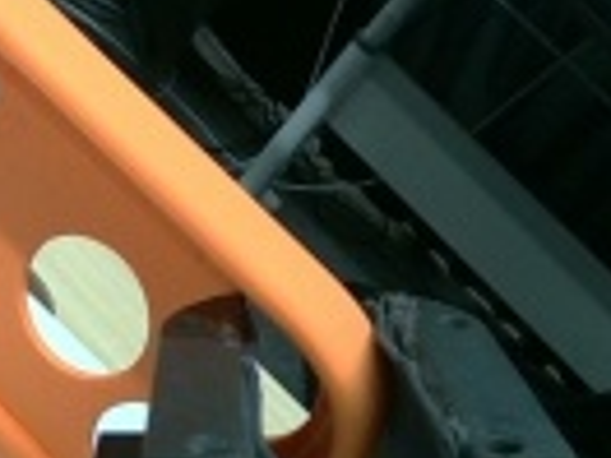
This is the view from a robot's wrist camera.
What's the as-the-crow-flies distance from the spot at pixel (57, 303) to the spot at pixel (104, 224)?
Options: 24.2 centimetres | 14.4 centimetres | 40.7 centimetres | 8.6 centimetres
24.2 centimetres
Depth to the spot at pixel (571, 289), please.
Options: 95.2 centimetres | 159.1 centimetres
159.1 centimetres
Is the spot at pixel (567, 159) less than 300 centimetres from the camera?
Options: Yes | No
Yes
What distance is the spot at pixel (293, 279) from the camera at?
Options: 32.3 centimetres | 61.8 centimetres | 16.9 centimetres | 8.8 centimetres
8.8 centimetres
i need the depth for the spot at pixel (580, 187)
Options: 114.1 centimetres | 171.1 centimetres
171.1 centimetres
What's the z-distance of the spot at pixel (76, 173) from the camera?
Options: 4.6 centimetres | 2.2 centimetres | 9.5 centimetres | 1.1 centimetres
9.5 centimetres
